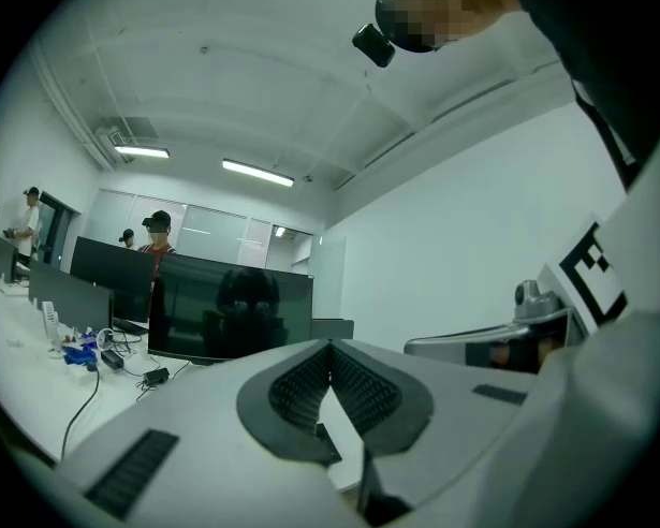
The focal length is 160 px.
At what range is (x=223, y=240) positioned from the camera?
101.63 inches

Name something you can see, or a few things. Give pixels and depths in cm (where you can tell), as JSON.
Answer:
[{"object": "monitor", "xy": [236, 309], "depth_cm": 52.7}, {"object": "cap", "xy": [162, 217]}]

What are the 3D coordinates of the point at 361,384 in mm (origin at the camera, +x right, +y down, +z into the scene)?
(16, 64, 73)

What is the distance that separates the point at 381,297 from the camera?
1826mm

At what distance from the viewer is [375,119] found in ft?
6.188

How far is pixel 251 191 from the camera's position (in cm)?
283.7

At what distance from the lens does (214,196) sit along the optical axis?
8.171 ft

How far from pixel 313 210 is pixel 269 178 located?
1294mm

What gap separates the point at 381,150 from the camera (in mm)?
2401

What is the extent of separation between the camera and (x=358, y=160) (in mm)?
2806

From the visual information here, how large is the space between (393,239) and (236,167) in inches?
98.12

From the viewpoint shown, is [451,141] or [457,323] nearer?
[457,323]

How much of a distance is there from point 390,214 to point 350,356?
6.940 ft

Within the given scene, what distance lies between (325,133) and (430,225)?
2.229 meters

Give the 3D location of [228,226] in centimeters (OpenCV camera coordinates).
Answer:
(-186.1, -67.2, 262.5)

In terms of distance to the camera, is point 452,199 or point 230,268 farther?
point 452,199

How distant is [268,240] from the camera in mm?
2986

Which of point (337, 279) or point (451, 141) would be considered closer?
point (451, 141)
